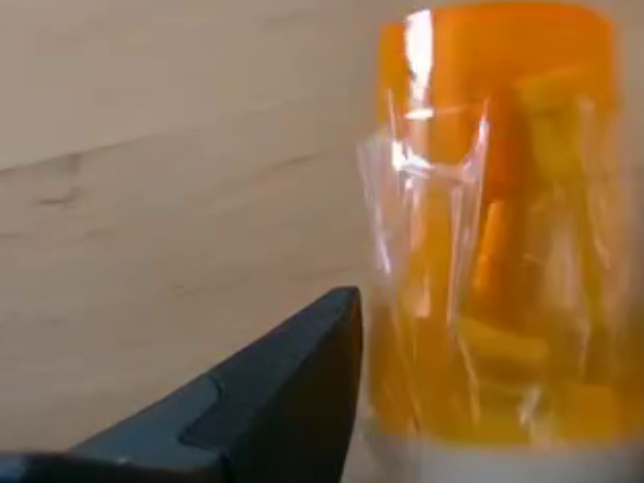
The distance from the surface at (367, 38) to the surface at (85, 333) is 7.8 centimeters.
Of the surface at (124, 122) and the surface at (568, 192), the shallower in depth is the surface at (568, 192).
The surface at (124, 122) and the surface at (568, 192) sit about 8.4 centimeters from each other.
